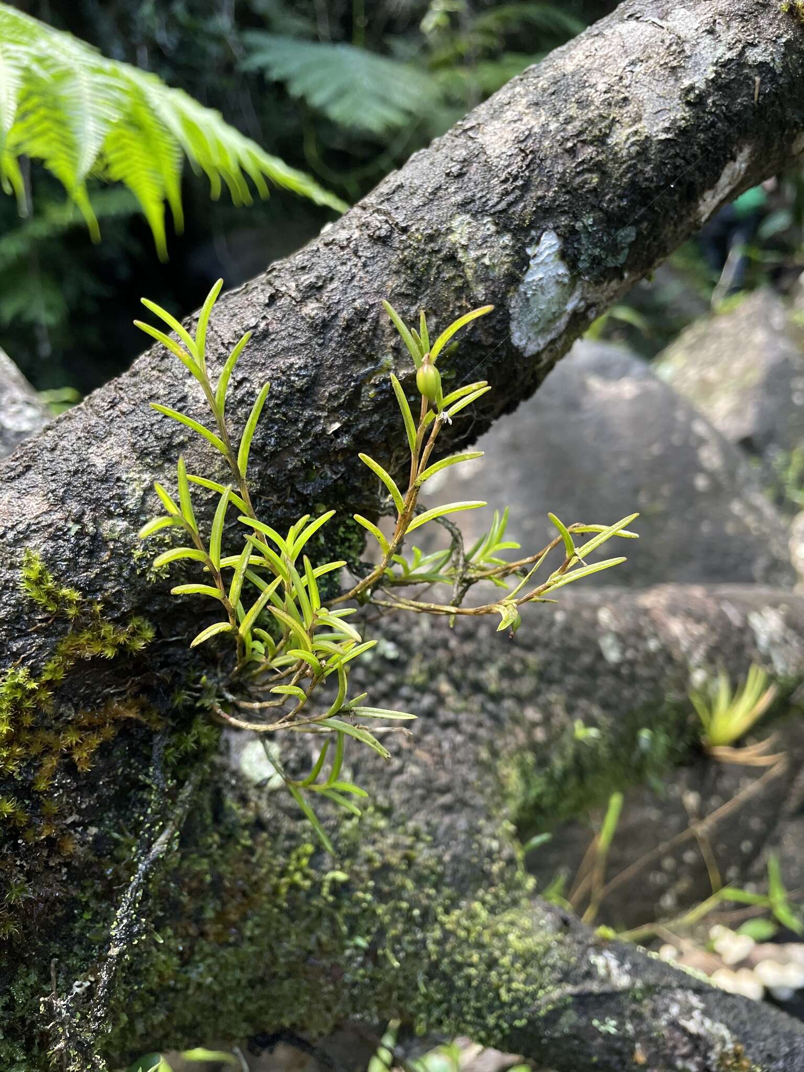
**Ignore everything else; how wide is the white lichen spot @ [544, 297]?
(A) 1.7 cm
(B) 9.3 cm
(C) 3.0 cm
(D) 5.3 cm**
A

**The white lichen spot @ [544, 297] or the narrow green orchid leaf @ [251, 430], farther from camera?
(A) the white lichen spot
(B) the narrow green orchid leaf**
A

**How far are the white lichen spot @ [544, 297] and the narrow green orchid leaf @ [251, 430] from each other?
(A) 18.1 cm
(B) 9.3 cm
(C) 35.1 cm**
B

